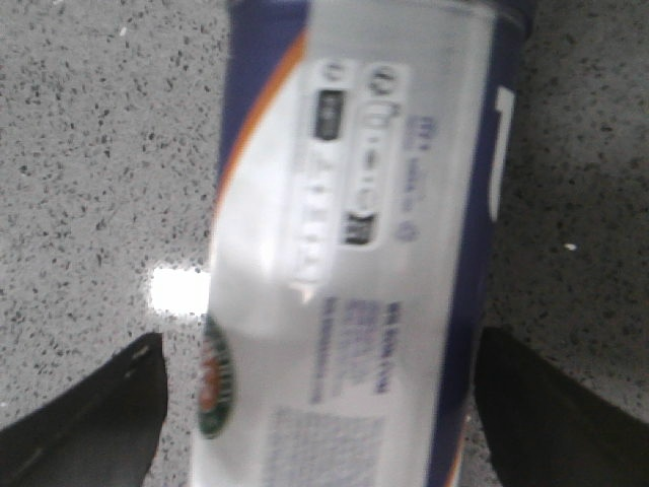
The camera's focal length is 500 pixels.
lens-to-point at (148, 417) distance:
101 mm
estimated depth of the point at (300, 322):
92 mm
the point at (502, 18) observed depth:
96 mm
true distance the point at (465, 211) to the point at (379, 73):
31 mm
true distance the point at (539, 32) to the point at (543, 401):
125 mm
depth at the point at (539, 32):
162 mm
